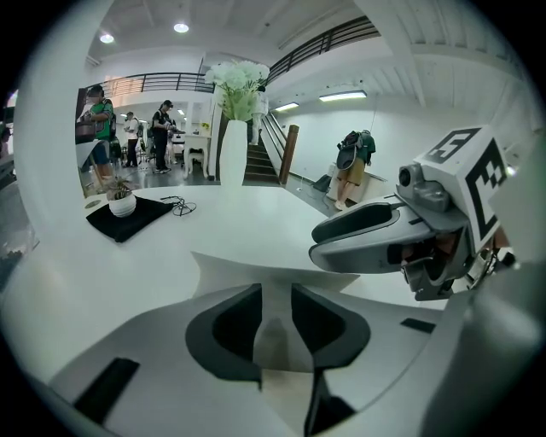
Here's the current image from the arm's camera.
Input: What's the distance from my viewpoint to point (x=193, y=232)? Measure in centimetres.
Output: 20.8
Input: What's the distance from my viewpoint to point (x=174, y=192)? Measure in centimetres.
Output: 33.1
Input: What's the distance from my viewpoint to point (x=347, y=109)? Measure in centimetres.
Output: 225.2
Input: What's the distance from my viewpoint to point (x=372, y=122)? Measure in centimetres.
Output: 191.6
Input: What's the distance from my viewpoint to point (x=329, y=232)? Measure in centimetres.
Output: 15.1
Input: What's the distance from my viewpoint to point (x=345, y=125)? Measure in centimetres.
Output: 240.1
